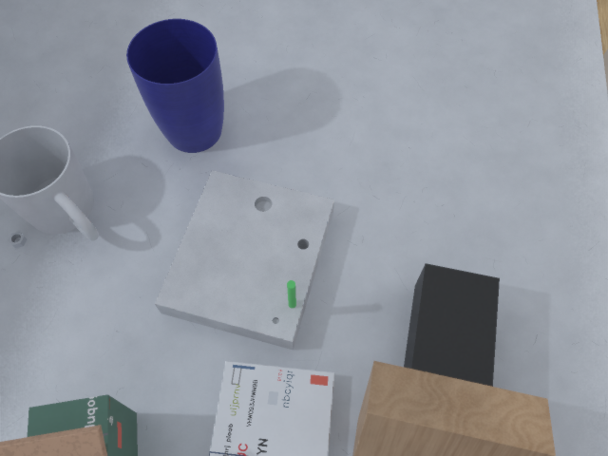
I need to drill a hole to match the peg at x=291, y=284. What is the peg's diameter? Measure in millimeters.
7 mm
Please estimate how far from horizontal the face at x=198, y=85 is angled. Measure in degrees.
90°
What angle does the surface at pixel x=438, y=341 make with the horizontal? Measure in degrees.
0°
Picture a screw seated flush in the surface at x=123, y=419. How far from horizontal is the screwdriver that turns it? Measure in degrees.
0°
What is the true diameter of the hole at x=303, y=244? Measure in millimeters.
11 mm
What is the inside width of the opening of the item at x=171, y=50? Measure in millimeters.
77 mm
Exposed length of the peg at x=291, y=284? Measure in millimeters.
46 mm
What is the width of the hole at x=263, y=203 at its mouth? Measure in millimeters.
16 mm
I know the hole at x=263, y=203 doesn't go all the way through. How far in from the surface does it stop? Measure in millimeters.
9 mm
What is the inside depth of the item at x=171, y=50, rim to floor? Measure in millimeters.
111 mm
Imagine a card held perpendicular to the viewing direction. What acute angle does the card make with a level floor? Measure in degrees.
28°
